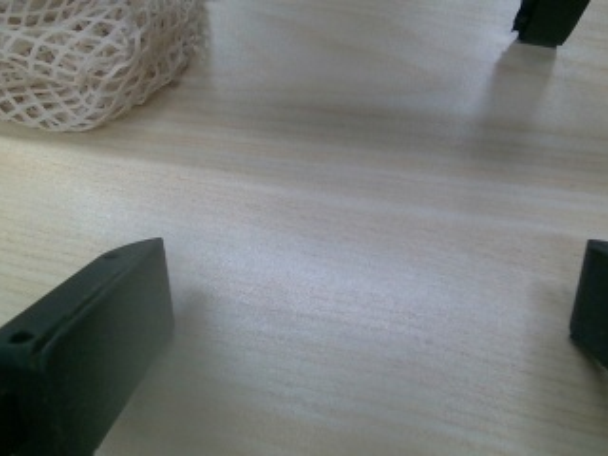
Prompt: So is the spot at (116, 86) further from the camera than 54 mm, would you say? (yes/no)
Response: Yes

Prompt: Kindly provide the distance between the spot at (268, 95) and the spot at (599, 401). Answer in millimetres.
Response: 119

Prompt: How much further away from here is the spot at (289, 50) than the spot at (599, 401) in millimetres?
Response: 54

